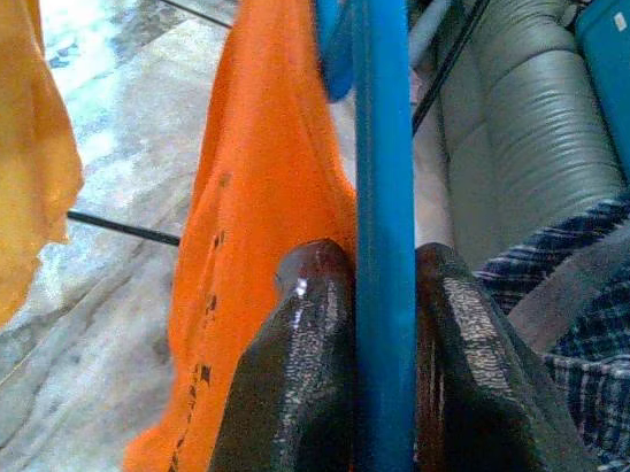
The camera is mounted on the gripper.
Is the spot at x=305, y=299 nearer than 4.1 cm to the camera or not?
No
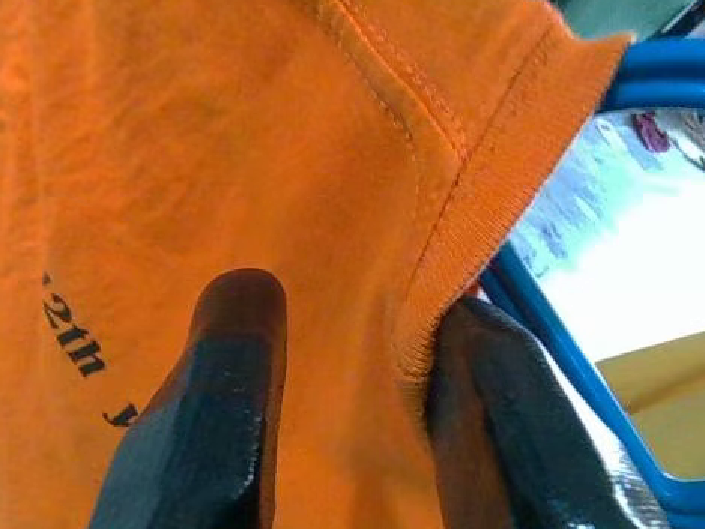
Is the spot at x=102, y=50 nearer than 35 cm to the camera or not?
Yes
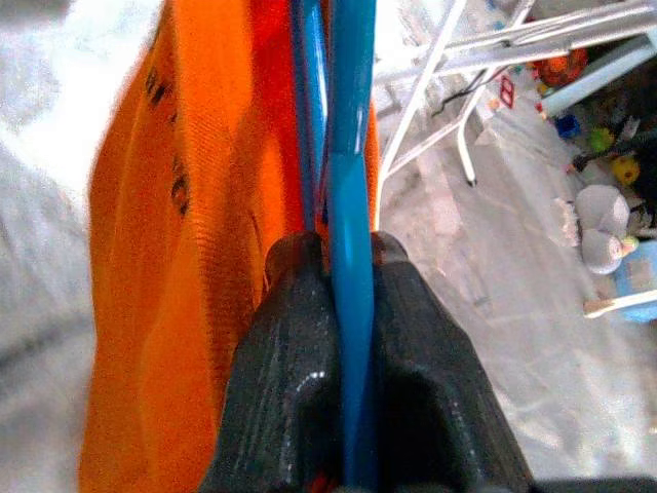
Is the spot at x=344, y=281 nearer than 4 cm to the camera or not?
No
